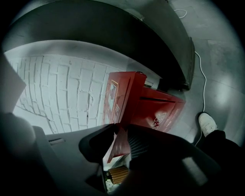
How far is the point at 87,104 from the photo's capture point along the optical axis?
301 mm

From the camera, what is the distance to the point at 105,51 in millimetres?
222

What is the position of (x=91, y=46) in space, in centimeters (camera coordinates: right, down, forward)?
(-13.8, -22.3, 19.1)

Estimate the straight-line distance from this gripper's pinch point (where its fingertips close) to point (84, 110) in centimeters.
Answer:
30.2

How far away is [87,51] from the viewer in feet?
0.650

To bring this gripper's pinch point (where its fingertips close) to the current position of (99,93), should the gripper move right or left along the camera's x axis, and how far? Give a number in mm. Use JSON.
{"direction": "left", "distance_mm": 120}

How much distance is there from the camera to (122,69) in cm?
29.2

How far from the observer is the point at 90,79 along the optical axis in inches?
10.22

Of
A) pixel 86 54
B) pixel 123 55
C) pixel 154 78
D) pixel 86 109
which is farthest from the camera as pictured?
pixel 154 78

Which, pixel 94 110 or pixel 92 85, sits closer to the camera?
pixel 92 85

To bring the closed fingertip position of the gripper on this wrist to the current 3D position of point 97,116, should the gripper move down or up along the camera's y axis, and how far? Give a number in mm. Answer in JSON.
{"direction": "down", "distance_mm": 79}

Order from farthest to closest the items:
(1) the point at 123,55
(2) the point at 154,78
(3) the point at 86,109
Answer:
(2) the point at 154,78 > (3) the point at 86,109 > (1) the point at 123,55

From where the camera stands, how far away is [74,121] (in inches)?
12.08

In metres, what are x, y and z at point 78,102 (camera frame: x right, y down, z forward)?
(-0.248, 0.038, 0.279)

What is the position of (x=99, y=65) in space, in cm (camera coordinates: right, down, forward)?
(-11.1, -14.7, 24.7)

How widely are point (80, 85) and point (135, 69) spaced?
31.1 centimetres

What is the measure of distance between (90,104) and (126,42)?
1.124ft

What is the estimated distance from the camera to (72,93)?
25.1 centimetres

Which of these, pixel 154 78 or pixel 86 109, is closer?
pixel 86 109

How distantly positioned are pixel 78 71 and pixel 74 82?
6.1 cm

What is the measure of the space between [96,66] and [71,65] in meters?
0.124

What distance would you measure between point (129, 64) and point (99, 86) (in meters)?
0.201

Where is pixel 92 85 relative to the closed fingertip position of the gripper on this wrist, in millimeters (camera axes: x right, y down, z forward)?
(-145, -109, 167)

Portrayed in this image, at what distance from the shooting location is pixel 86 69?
0.769 feet

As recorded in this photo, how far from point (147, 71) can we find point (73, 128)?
666mm

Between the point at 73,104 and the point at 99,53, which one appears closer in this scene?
the point at 99,53

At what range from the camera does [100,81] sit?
0.914 feet
